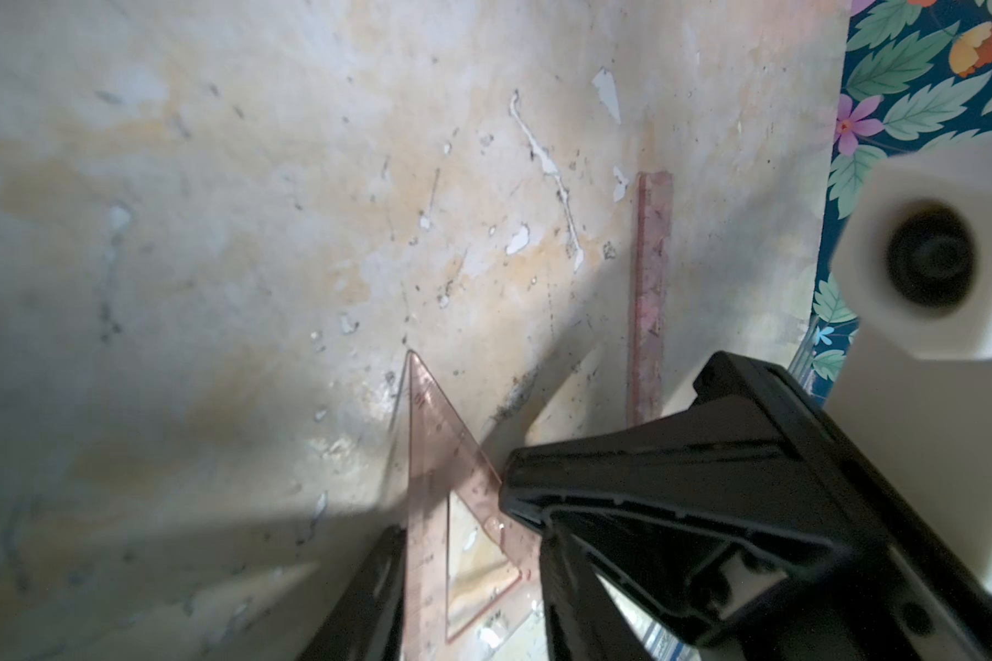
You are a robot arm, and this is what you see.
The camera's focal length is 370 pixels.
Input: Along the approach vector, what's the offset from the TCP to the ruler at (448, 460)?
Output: Looks like 15 millimetres.
